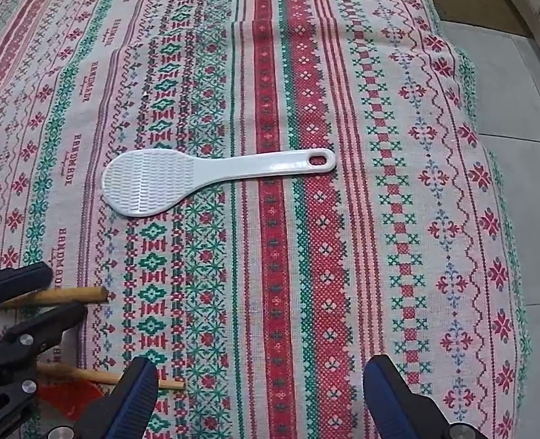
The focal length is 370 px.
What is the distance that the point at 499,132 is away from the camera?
1.833 ft

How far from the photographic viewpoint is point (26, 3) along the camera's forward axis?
34.8 cm

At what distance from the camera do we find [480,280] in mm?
174

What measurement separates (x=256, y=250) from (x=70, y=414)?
0.148 m

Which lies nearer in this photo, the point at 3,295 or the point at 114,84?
the point at 3,295

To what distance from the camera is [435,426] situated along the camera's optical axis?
0.074 metres

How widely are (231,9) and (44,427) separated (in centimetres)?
33.7

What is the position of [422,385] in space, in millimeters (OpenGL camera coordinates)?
(78, -82, -161)

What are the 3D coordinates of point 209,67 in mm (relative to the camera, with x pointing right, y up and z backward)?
(-41, 108, -240)

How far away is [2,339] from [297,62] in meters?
0.241

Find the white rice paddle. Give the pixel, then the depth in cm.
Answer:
(201,176), 20.9 cm

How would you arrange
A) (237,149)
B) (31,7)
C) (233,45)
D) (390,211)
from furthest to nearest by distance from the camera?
(31,7) > (233,45) > (237,149) > (390,211)

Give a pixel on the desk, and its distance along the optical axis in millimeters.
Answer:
(319, 265), 188 millimeters

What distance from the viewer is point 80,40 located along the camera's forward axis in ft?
0.940

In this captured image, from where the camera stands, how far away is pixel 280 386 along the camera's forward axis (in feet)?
0.554

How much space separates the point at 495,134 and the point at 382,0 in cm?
43.5

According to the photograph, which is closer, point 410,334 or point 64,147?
point 410,334

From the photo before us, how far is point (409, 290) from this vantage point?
0.582ft

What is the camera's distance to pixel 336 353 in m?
0.172
